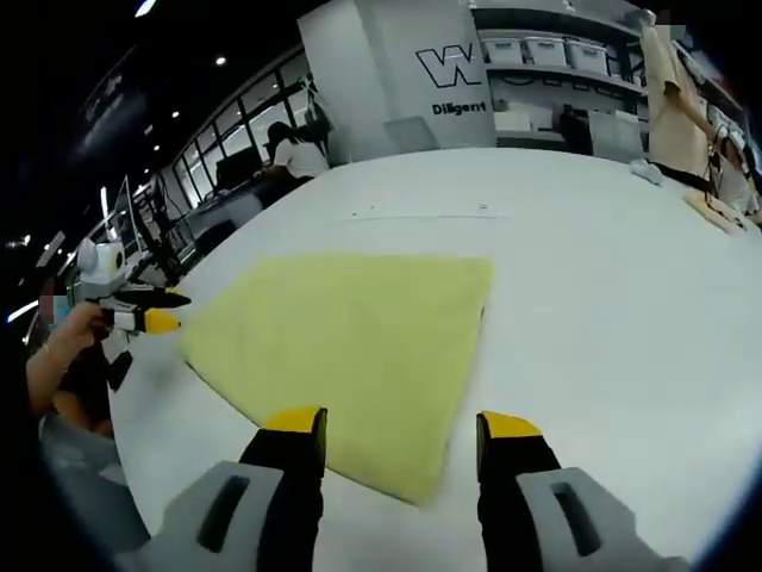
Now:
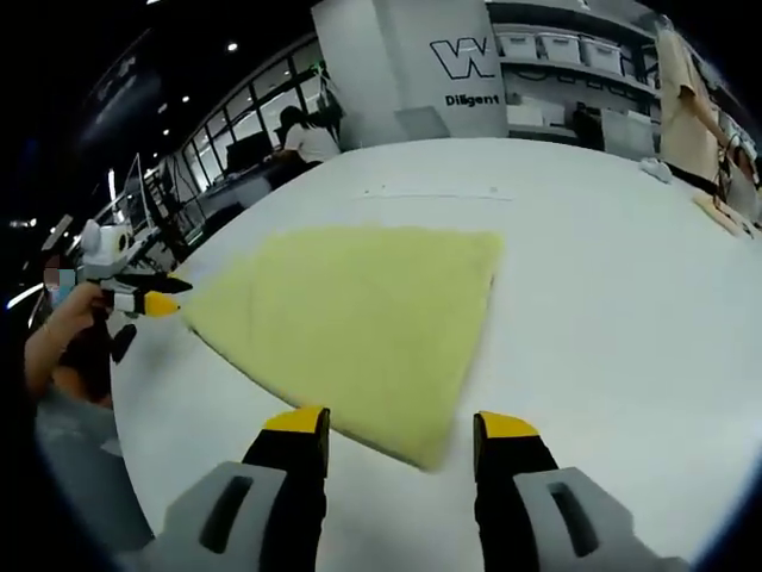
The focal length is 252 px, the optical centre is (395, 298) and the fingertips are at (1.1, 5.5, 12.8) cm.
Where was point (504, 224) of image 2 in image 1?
[495, 242]
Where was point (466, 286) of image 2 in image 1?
[457, 317]
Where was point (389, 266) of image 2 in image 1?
[379, 296]
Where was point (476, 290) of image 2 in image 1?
[468, 319]
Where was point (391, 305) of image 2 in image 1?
[381, 338]
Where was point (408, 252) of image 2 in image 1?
[399, 280]
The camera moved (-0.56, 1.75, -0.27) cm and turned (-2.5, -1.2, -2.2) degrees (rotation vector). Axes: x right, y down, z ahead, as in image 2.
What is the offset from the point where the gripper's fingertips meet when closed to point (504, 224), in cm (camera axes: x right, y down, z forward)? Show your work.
Same point in image 1: (495, 242)
Lens distortion: too large to triangulate
Depth by eye ≈ 26.6 cm
Right of the camera ≈ 12.8 cm
Down from the camera ≈ -8.7 cm
From the fingertips = (right, down, depth) − fingertips = (12.8, -8.7, 26.6) − (1.1, 5.5, 12.8) = (11.7, -14.2, 13.8) cm
Between the fingers? no
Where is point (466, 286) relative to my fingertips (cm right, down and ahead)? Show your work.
Same point in image 1: (457, 317)
Lens distortion: small
With the camera's turn undone = (457, 317) rotated by (2.5, 1.2, 2.2) degrees = (462, 309)
Disparity in y = 309 − 286 = 23 px
Pixels from centre = 309 − 298 = 11 px
Depth = (focal length × move down − pixels from centre × move ahead) ÷ disparity = (252 × 1.75 − 11 × (-0.27)) ÷ 23 = (441 − (-2.97)) ÷ 23 = 443.97 ÷ 23 = 19.3 cm
Right of the camera ≈ 5.6 cm
Down from the camera ≈ -1.0 cm
From the fingertips = (right, down, depth) − fingertips = (5.6, -1.0, 19.3) − (1.1, 5.5, 12.8) = (4.5, -6.5, 6.5) cm
Between the fingers? no
